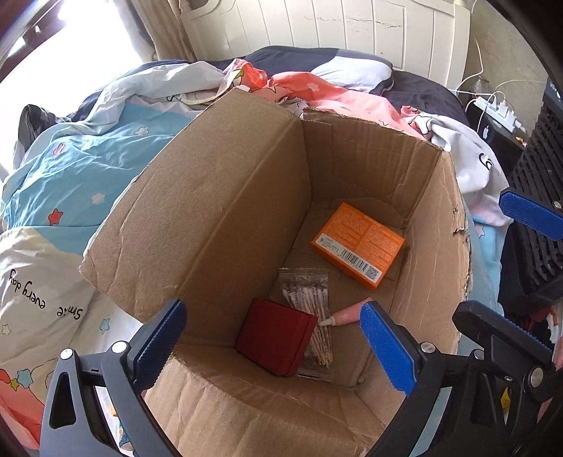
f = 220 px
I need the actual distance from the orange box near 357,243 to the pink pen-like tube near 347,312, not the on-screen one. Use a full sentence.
The vector from the orange box near 357,243 to the pink pen-like tube near 347,312 has a length of 9 centimetres.

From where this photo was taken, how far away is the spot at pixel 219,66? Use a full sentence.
The camera sees the spot at pixel 219,66 at a depth of 79 centimetres.

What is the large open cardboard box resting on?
It is resting on the bed.

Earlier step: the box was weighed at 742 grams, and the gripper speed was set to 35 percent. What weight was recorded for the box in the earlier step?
742 grams

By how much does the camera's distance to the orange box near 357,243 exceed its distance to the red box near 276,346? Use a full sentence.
The distance from the camera to the orange box near 357,243 minus the distance to the red box near 276,346 comes out to 6 centimetres.

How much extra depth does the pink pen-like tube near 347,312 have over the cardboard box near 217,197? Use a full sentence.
The front-to-back separation from the cardboard box near 217,197 back to the pink pen-like tube near 347,312 is 8 centimetres.

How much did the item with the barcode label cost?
Can't tell from the photo

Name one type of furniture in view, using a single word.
Bed

